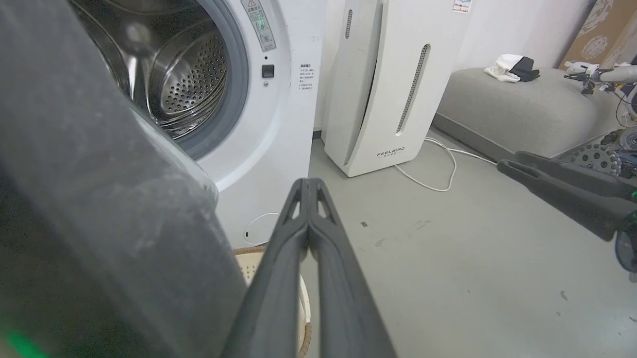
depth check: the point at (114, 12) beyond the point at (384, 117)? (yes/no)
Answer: no
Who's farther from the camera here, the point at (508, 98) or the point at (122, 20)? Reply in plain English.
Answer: Comparing the point at (122, 20) and the point at (508, 98), the more distant object is the point at (508, 98).
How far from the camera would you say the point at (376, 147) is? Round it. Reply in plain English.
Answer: The point at (376, 147) has a depth from the camera of 96 cm.
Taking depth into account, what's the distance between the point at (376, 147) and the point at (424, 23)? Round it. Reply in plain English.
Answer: In the real scene, the point at (376, 147) and the point at (424, 23) are separated by 42 cm, point to point.
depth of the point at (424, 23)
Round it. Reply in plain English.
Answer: The point at (424, 23) lies at roughly 70 cm from the camera.
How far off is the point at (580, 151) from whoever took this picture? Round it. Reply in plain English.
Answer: Seen from the camera, the point at (580, 151) lies at a depth of 115 cm.
